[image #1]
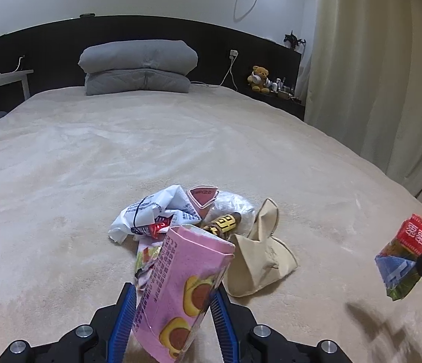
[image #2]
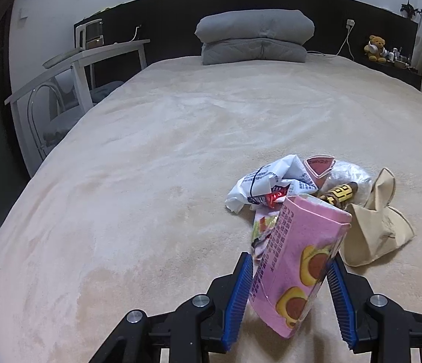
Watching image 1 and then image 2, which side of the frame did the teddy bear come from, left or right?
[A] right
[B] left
B
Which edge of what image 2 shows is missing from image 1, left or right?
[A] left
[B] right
A
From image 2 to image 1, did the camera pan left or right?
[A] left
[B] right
B
